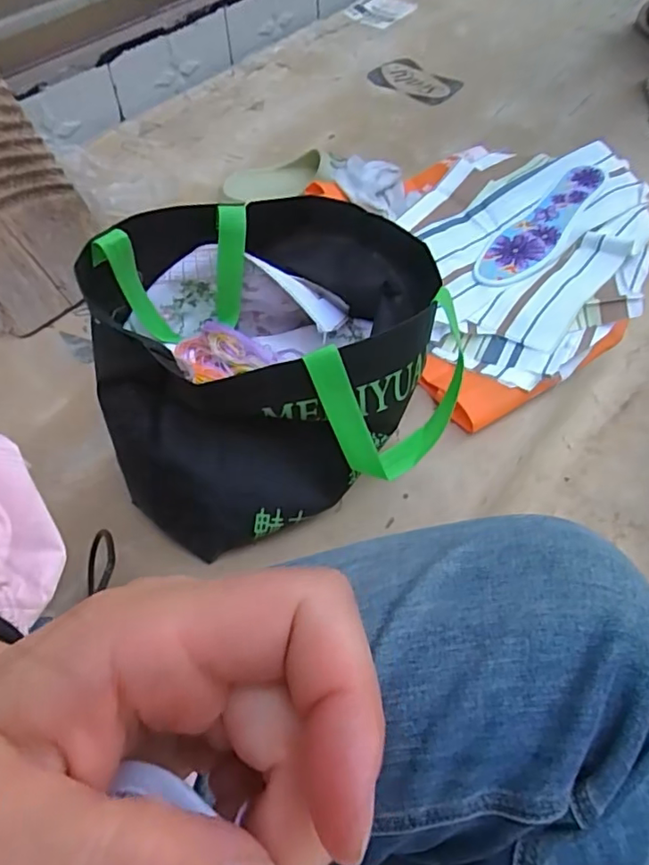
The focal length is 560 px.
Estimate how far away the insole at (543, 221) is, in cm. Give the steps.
Edge pixels: (480, 283), (603, 171)
True size ≈ 20.5 cm
Apparent size = √((603 - 480)² + (283 - 171)²) = 166 px
Distance = focal length × true size / apparent size = 560 × 20.5 / 166 = 69.2 cm
